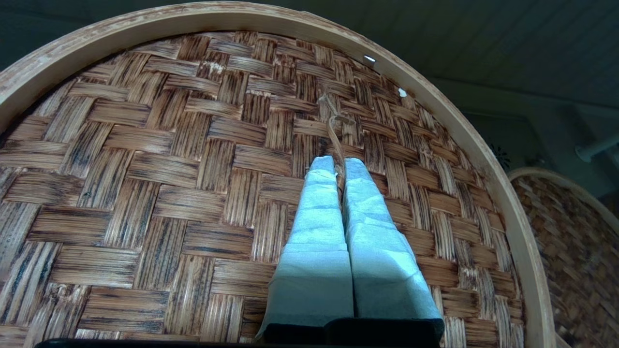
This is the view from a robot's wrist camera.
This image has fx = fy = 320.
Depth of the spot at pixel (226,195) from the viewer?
~0.135 m.
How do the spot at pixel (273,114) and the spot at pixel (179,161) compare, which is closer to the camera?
The spot at pixel (179,161).
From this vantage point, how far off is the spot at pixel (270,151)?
~0.154 m.
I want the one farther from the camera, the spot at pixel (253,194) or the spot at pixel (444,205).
The spot at pixel (444,205).
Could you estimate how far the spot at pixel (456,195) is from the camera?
~0.176 m.
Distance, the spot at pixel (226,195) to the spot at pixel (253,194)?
~0.012 m.
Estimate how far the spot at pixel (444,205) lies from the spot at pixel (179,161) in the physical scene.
~0.135 m.
